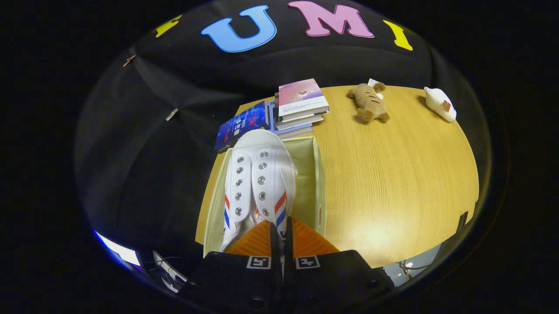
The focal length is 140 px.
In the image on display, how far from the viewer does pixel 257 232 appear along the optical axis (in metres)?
0.110

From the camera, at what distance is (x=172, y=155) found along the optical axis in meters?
0.692

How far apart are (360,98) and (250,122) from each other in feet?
1.437

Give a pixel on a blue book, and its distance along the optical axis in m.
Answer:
[240,126], 0.549 m

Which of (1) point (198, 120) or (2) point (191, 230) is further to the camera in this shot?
(1) point (198, 120)

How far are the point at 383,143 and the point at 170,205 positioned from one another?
3.485 ft

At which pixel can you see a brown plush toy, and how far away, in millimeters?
[369, 102], 390 millimeters

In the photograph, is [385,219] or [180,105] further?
[180,105]

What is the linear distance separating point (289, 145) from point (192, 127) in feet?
3.022

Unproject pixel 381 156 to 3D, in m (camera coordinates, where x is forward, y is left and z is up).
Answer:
(0.351, -0.284, 0.019)

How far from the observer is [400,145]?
0.339 m

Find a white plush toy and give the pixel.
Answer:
(441, 104)

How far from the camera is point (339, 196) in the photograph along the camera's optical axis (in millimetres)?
343

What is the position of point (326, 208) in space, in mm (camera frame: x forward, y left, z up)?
(337, -108, -135)

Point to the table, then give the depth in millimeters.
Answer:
(393, 174), 308 millimeters

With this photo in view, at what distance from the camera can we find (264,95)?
753 mm

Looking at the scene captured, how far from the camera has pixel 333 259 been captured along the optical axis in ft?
0.206

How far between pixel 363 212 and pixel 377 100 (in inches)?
16.82

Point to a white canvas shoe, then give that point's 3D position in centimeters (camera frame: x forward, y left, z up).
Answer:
(257,174), at (15.1, 2.8, -1.5)

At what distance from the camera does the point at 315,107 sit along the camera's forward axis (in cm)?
40.4

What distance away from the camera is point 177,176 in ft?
2.296

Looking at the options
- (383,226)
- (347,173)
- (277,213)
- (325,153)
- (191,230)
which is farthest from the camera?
(191,230)

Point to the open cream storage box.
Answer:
(317, 183)
